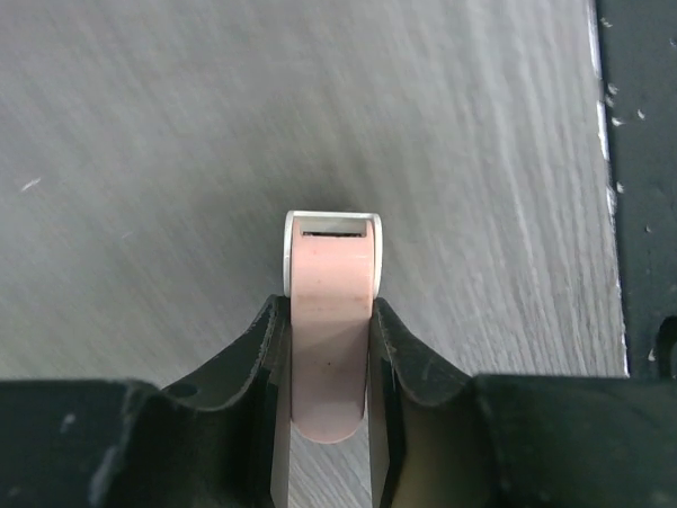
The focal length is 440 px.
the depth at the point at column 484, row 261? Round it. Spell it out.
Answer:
fifteen centimetres
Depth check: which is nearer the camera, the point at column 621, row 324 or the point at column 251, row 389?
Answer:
the point at column 251, row 389
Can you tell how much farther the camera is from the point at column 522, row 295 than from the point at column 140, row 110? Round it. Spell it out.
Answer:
three centimetres
